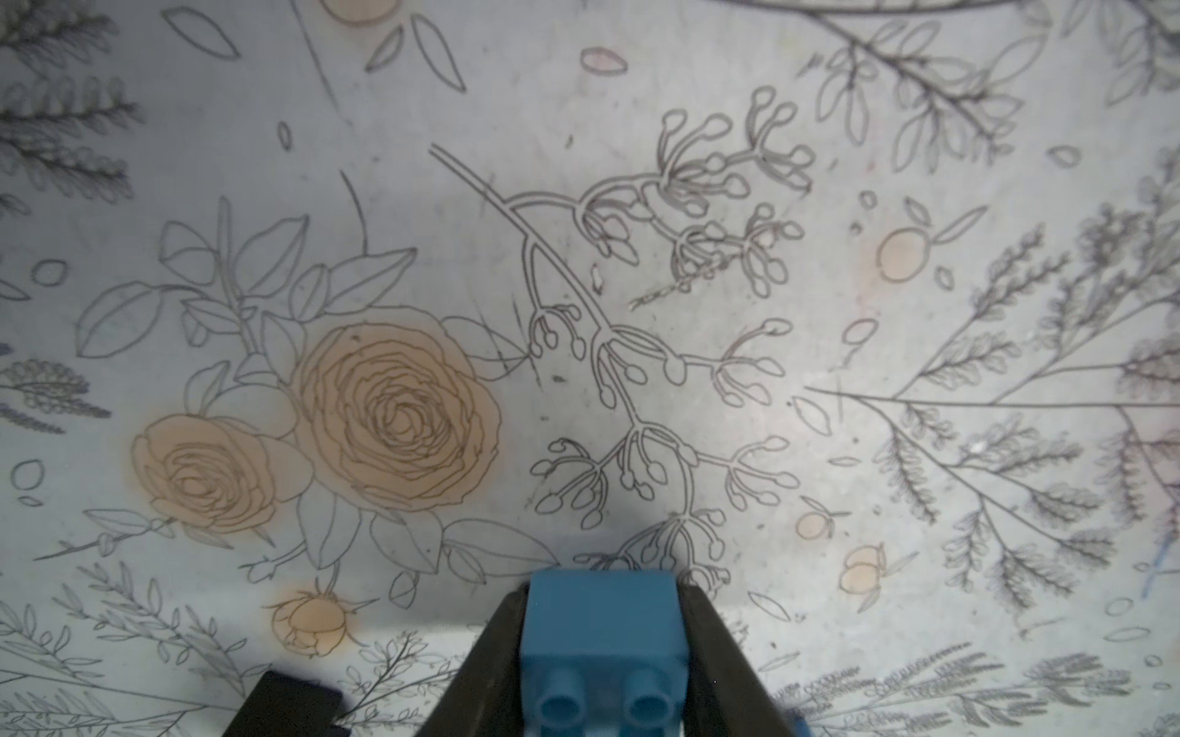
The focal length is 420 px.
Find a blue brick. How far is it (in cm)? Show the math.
Position in the image: (604, 643)
Opposite edges: (520, 653), (688, 653)
Size in the image = 688 − 520 = 168 px
True size ≈ 3.1 cm
Distance = focal length × true size ÷ size in the image = 420 × 3.1 ÷ 168 = 7.8 cm
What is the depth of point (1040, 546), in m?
0.10
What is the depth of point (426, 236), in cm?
6.9
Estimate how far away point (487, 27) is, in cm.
6.0
